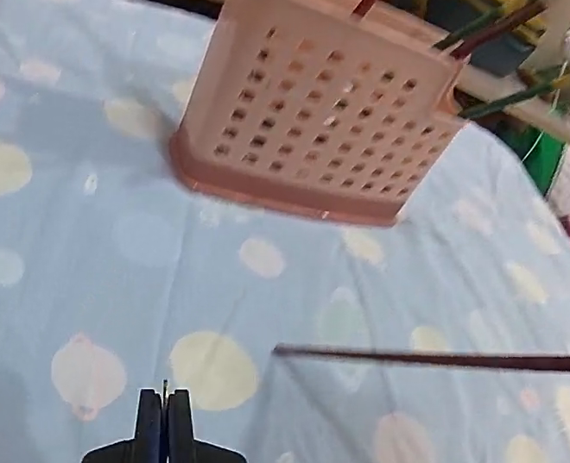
- pixel x=53, y=372 camera depth: 21.3 centimetres
- sensor-to-pixel x=59, y=414 distance: 20.1 centimetres
- camera range to pixel x=206, y=136: 32.4 centimetres
- pixel x=29, y=236 distance from viewpoint: 25.8 centimetres
- lens-to-pixel x=478, y=374 distance: 34.0 centimetres
- pixel x=355, y=232 range from camera: 38.9 centimetres
- range to pixel x=382, y=461: 25.8 centimetres
